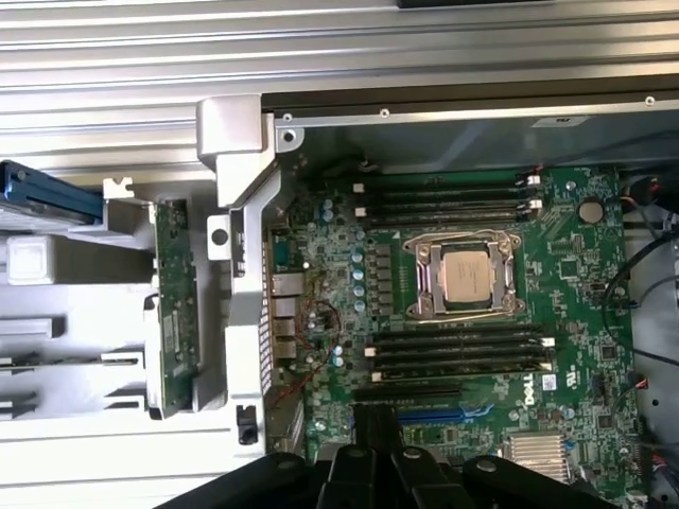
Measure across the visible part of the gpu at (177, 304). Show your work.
Real size ≈ 16.4 cm
Endpoints: (174, 200), (181, 409)
Apparent size = √((181 − 174)² + (409 − 200)²) = 209 px
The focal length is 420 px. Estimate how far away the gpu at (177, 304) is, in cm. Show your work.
Depth = focal length × real size / apparent size = 420 × 16.4 / 209 = 33.0 cm
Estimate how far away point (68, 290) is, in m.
0.371
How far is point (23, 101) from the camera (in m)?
0.392
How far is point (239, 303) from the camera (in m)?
0.219
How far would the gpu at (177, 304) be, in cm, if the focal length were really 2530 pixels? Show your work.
Depth = focal length × real size / apparent size = 2530 × 16.4 / 209 = 198.5 cm
